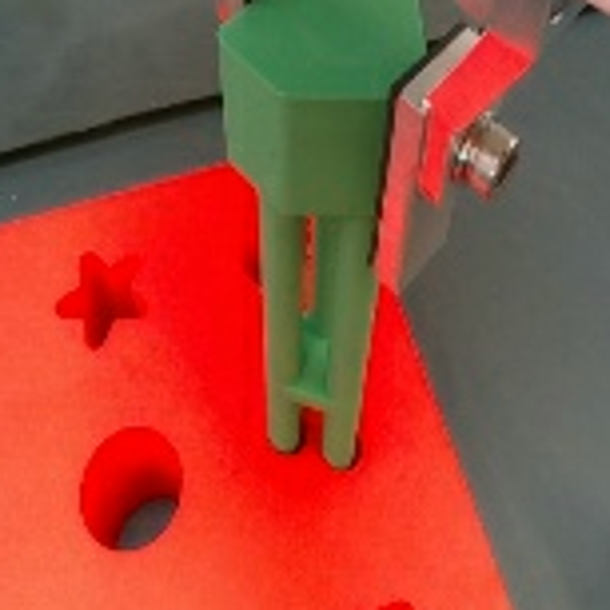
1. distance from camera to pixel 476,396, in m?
roughly 0.292m
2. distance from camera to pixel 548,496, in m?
roughly 0.271m
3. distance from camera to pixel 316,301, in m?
roughly 0.189m
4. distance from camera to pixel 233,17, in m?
roughly 0.129m
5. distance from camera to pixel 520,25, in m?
roughly 0.102m
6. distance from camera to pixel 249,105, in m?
roughly 0.129m
